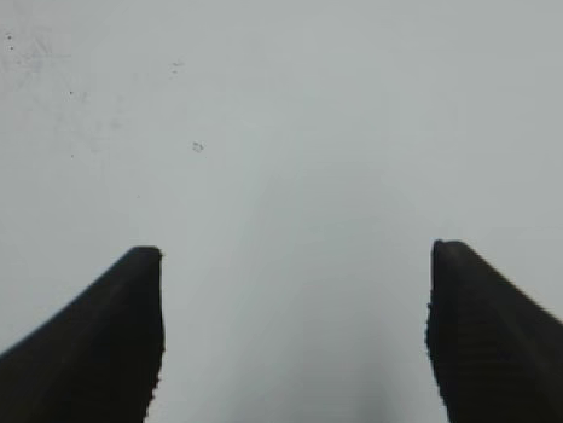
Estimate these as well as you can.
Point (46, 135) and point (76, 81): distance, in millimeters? 55 millimeters.
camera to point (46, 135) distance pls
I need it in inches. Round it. 17 inches.
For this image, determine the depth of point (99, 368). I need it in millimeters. 88 millimeters.
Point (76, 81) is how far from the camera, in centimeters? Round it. 45 centimeters.
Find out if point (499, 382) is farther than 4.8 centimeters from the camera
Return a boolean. True
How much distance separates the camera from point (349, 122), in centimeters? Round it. 45 centimeters.
